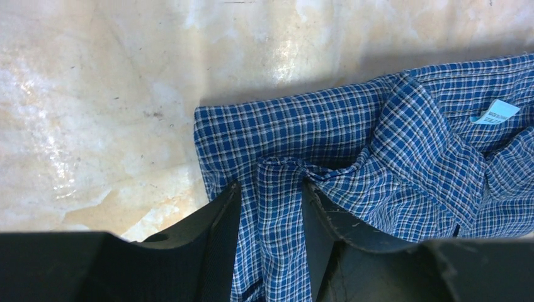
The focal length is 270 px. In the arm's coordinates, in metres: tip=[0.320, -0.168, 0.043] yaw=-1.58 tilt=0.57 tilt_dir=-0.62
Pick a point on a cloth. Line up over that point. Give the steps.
Cloth: pixel (427, 172)
Going straight down, the gripper lands at: (271, 186)
Error right in the picture ≈ 0.095 m
Error up in the picture ≈ 0.000 m
Picture right, in the arm's axes = (cos(yaw), sin(yaw)) = (cos(-1.58), sin(-1.58)) = (-0.009, -1.000)
Picture up, in the arm's axes = (-sin(yaw), cos(yaw)) = (1.000, -0.009)
Move = error right × picture right + error up × picture up = 0.095 × (-0.009, -1.000) + 0.000 × (1.000, -0.009) = (-0.001, -0.095) m
New position = tip + move = (0.320, -0.168) + (-0.001, -0.095) = (0.319, -0.263) m
Distance to move = √((-0.001)² + (-0.095)²) = 0.095 m
Lined up to begin with (within 0.02 m)? 0.095 ≥ 0.02, so no
